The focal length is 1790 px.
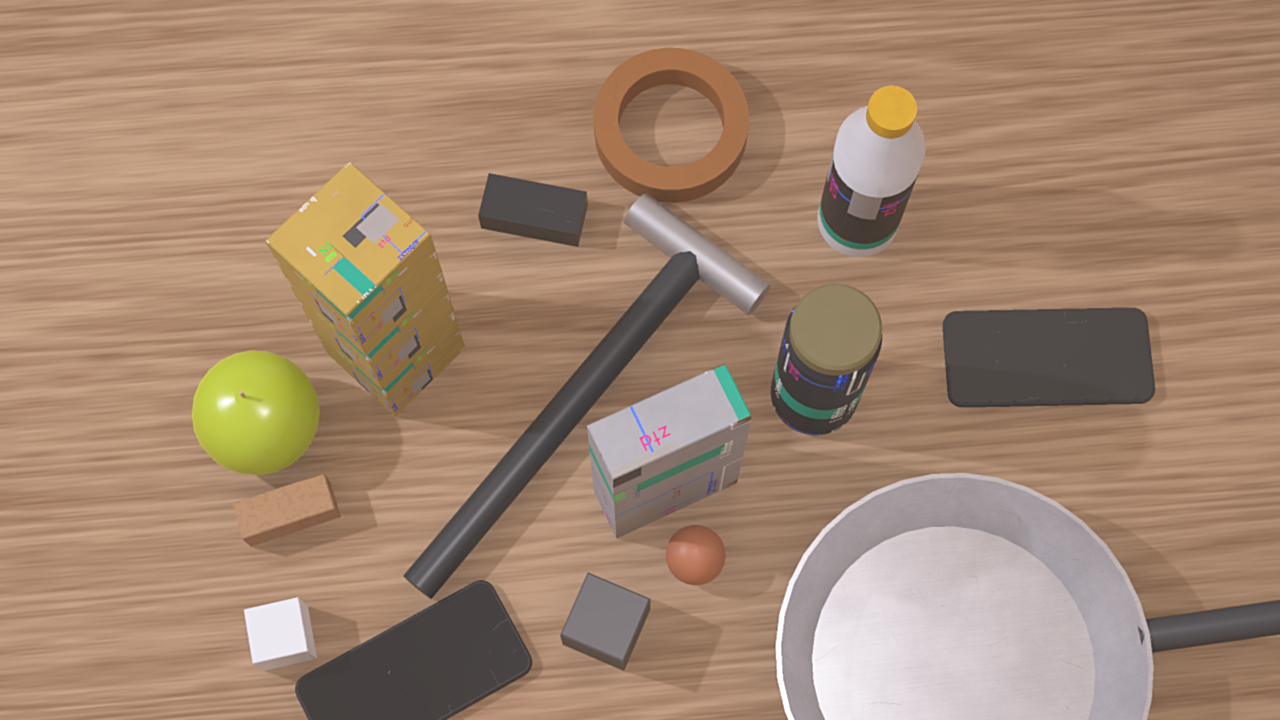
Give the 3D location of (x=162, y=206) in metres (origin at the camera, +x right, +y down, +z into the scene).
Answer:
(-0.342, -0.110, 1.278)

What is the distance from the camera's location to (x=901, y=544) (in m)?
1.20

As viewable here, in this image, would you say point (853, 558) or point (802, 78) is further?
point (802, 78)

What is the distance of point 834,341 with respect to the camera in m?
1.09

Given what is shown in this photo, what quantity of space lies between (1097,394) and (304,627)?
55.7 cm

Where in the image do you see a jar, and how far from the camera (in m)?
[825, 358], 1.085 m

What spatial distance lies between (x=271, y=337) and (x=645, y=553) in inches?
11.92

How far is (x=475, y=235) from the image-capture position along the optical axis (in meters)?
1.27

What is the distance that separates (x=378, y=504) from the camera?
3.977 ft

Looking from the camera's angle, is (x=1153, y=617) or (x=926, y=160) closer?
(x=1153, y=617)

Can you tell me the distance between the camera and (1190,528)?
1207 millimetres

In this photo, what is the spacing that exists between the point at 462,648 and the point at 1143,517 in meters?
0.47

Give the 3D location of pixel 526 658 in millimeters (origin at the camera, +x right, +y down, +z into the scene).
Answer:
(-75, 196, 1173)

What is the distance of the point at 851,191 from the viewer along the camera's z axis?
1.17m

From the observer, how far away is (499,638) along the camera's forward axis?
1177 millimetres

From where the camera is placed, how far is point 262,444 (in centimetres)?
115.8

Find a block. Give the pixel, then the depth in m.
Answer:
(605, 621), 1.144 m

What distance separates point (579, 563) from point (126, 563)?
0.999 feet
